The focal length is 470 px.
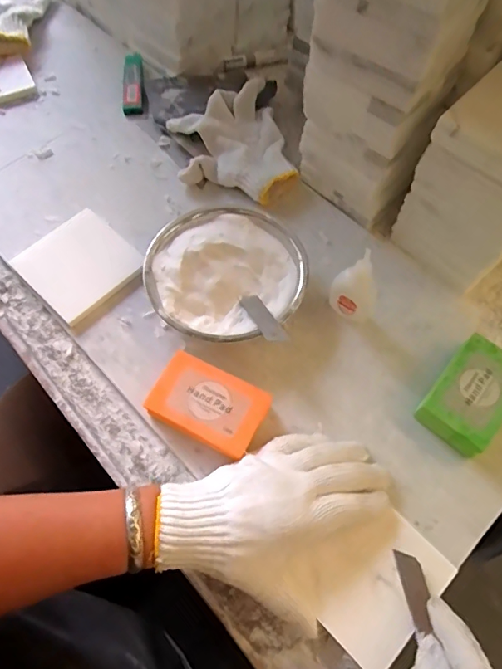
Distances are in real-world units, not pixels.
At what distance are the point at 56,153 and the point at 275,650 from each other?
567mm

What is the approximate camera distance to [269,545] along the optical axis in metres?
0.329

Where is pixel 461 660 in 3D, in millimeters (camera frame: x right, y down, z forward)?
(136, 211, 303)

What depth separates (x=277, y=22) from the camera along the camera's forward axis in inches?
26.02

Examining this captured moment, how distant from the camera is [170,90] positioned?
60.3 centimetres

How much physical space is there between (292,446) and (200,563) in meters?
0.112

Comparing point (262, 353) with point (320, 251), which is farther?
point (320, 251)

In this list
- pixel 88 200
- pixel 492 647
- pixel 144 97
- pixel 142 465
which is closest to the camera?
pixel 142 465

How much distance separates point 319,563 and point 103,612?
0.212 m

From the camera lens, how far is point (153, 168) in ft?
1.808

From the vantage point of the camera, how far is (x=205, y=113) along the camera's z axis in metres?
0.553

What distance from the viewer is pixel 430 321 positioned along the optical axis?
18.46 inches

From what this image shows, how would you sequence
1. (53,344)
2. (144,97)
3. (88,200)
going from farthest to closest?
(144,97), (88,200), (53,344)

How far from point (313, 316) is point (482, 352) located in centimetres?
15.5

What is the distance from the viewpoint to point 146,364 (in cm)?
44.0

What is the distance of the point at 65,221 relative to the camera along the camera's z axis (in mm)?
509

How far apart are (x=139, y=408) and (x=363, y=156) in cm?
32.0

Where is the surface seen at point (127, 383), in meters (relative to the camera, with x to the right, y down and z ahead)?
(-0.115, 0.046, 0.436)

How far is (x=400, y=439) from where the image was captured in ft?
1.352

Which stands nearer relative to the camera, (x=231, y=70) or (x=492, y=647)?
(x=231, y=70)

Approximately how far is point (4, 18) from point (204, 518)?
729 mm

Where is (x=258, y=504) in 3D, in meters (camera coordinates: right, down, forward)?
(0.005, 0.122, 0.335)

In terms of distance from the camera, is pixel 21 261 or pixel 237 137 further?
pixel 237 137
